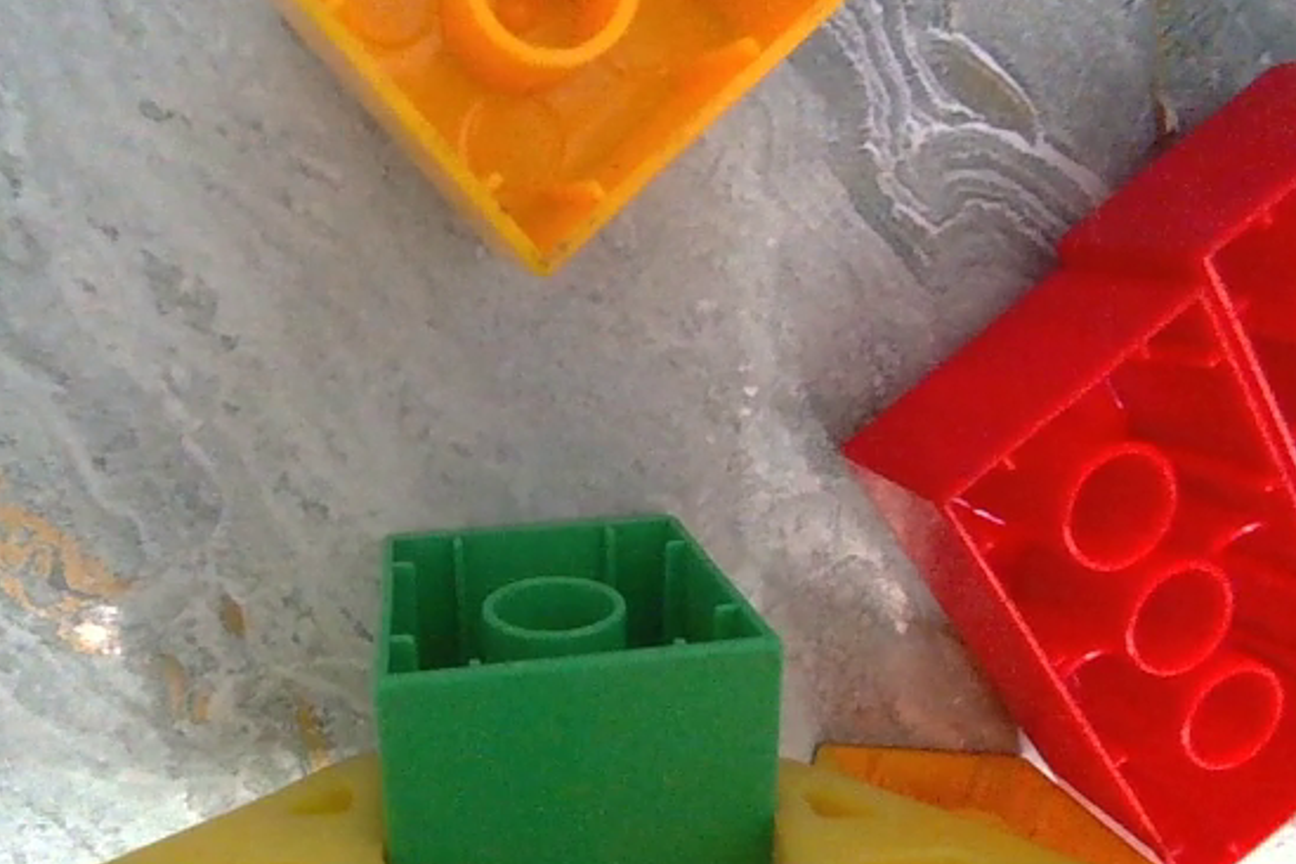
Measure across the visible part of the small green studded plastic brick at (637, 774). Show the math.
Physical size ≈ 3.0 cm
Edges: (385, 774), (775, 774)
Size in the image = 775 - 385 = 390 px
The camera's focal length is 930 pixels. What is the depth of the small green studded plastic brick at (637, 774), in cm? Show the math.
Depth = focal length × physical size / size in the image = 930 × 3.0 / 390 = 7.2 cm
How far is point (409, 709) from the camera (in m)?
0.07
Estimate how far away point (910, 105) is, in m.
0.10
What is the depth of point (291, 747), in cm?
10.1
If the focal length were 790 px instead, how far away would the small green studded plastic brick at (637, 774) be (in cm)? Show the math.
Depth = focal length × physical size / size in the image = 790 × 3.0 / 390 = 6.1 cm
